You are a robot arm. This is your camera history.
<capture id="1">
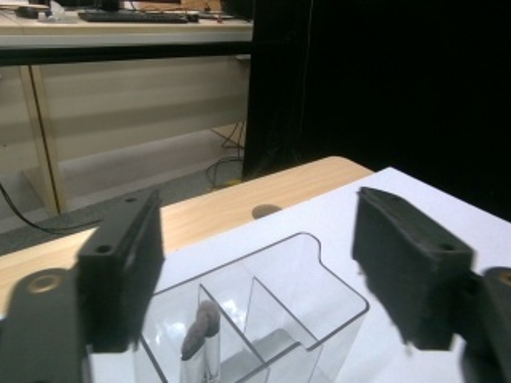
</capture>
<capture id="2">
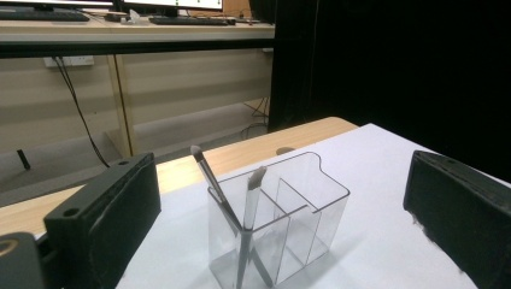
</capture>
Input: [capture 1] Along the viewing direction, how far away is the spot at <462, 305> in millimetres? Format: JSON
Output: {"answer_mm": 71}
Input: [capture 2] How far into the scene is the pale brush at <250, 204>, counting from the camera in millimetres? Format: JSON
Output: {"answer_mm": 165}
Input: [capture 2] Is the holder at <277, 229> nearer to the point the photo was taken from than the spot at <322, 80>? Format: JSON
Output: {"answer": true}
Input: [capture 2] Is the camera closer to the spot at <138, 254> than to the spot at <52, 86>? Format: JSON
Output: {"answer": true}
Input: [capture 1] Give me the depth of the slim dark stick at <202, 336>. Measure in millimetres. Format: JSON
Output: {"answer_mm": 101}
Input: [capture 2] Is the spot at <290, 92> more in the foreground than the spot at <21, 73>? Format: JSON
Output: {"answer": false}
